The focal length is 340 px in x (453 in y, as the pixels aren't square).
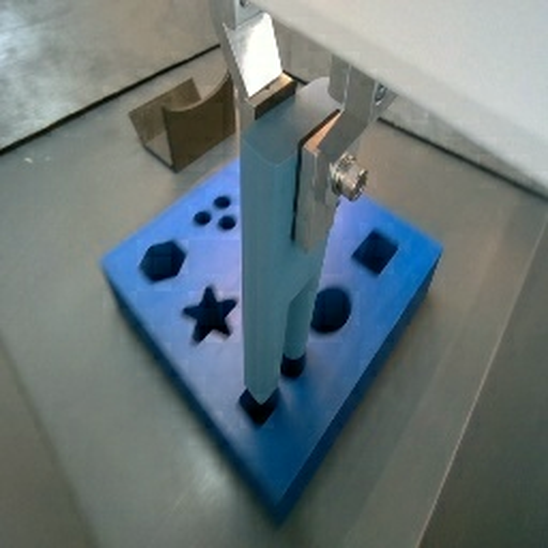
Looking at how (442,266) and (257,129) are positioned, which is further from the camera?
(442,266)

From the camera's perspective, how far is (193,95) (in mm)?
547

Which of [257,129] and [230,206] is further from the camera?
[230,206]

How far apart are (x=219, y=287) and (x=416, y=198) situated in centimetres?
28.4

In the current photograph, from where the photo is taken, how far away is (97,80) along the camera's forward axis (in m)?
0.578

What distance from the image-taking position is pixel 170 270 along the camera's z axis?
34.0 centimetres

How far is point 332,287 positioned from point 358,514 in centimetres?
13.1

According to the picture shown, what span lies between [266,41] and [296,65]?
0.555 metres

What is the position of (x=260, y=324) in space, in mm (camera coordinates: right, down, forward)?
(-4, 18, 170)

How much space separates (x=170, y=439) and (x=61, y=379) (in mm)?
115

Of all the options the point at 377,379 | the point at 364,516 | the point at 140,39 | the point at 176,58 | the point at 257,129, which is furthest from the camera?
the point at 176,58

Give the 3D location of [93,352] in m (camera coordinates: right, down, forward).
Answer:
(-0.164, 0.053, 0.313)

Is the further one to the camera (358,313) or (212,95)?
(212,95)

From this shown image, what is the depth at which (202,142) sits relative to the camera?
48.2 centimetres

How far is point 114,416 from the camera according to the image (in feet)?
0.915

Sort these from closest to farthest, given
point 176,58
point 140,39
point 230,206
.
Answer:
point 230,206
point 140,39
point 176,58

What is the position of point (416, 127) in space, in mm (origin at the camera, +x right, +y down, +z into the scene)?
(226, -170, 505)

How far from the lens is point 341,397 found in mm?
233

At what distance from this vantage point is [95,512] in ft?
0.788

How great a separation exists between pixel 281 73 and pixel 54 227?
0.390 metres

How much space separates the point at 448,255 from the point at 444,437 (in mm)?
169

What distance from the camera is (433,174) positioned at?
0.456 metres

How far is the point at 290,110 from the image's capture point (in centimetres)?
12.4
